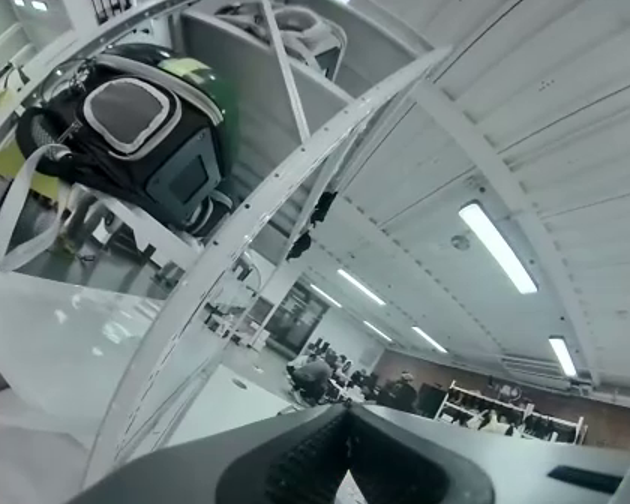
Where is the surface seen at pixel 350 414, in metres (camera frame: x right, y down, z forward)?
(0.015, 0.075, 0.087)

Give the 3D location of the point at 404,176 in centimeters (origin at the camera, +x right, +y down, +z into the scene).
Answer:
(90.2, -81.4, 224.3)

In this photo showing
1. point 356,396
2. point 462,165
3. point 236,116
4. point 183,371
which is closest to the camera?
point 236,116

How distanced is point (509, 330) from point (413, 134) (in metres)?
3.47

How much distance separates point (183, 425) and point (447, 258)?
10.304 ft

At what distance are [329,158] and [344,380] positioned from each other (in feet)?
13.38

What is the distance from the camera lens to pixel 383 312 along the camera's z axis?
4387 millimetres

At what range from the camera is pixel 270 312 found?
13.862 feet

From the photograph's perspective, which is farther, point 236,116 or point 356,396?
point 356,396

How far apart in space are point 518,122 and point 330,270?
381.5cm

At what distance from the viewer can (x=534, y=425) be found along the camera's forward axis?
1974 mm

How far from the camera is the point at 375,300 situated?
442.5cm

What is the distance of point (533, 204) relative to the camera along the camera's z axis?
144.5cm

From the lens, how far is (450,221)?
225.5 centimetres

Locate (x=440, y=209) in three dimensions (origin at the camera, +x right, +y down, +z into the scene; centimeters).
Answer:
(132.3, -50.1, 223.6)

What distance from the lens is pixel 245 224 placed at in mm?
283

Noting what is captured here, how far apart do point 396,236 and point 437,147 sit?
1496 mm

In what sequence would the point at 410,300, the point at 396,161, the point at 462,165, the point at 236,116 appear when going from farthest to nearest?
the point at 410,300
the point at 396,161
the point at 462,165
the point at 236,116

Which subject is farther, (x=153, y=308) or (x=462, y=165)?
(x=462, y=165)

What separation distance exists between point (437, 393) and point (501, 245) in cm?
394.0

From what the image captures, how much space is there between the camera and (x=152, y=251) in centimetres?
402.4

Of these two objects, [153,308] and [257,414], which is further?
[153,308]

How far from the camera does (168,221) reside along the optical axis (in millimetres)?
447
